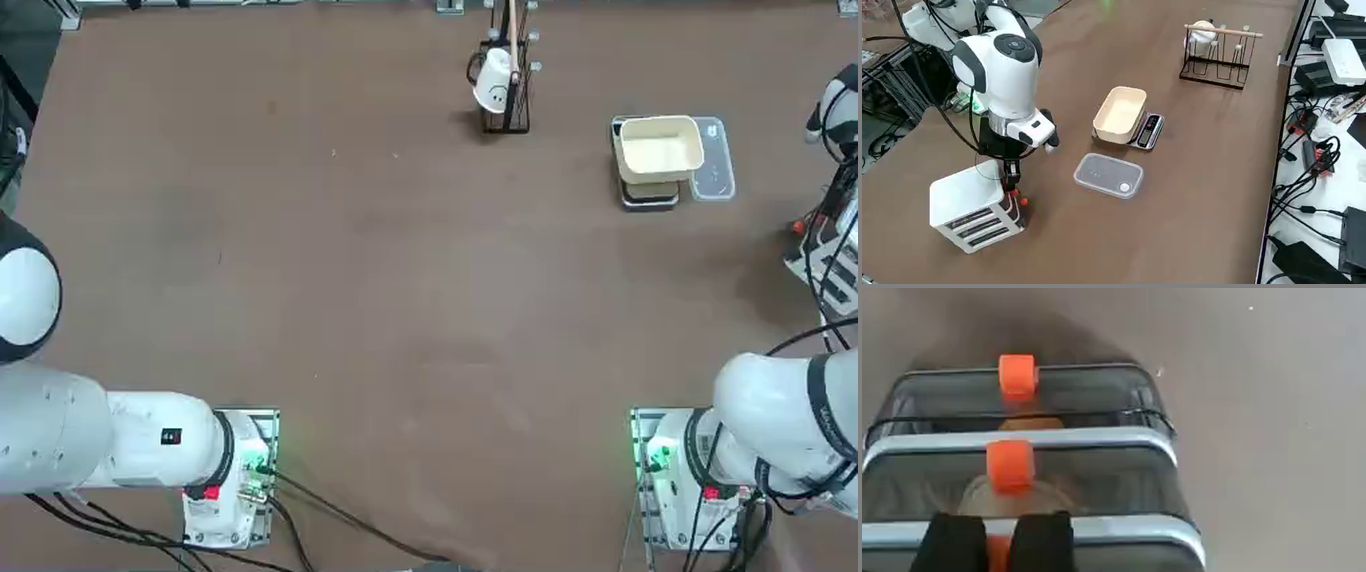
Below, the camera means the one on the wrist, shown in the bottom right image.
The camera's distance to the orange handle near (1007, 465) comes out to 0.20 meters.
